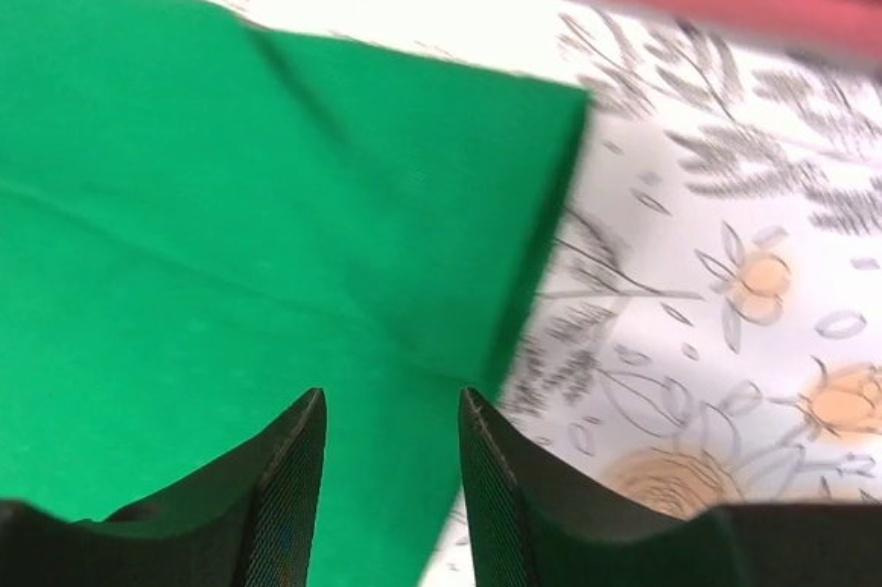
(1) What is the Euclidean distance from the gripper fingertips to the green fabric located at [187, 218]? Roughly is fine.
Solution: About 10 cm.
